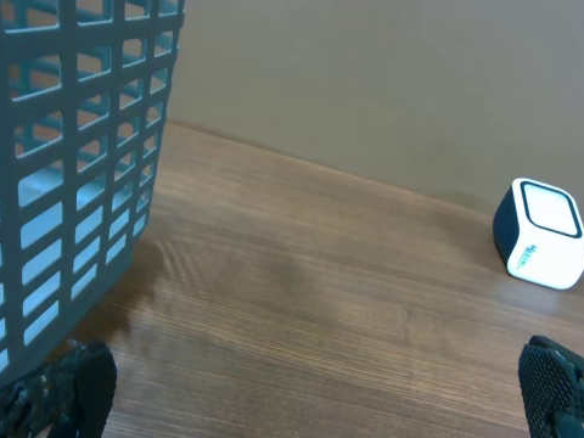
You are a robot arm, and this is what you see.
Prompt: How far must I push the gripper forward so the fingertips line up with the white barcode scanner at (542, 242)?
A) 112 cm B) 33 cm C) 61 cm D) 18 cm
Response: B

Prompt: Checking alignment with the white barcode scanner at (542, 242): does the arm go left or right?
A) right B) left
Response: A

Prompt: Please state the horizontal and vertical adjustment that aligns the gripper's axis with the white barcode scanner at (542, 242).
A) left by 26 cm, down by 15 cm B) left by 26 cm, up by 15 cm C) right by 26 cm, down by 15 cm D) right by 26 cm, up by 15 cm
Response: C

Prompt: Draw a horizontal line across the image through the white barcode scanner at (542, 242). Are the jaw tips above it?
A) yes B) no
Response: B

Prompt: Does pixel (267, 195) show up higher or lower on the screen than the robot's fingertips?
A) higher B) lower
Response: A

